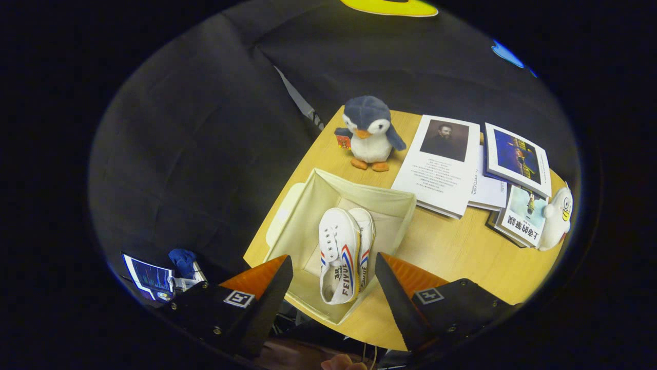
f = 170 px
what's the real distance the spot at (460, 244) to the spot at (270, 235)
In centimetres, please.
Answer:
53.9cm
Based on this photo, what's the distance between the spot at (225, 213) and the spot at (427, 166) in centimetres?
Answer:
94.2cm
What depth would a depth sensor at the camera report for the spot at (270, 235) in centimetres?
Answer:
50.0cm
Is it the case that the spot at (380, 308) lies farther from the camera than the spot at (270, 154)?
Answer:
No
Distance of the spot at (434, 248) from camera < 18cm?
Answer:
No
